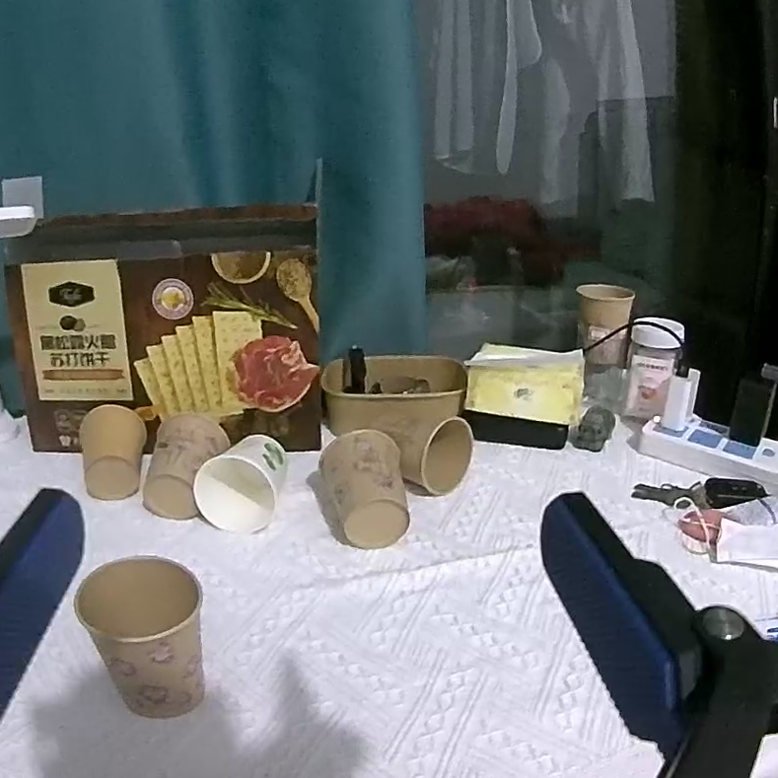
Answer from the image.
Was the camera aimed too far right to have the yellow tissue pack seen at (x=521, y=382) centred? no
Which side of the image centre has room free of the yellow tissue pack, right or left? left
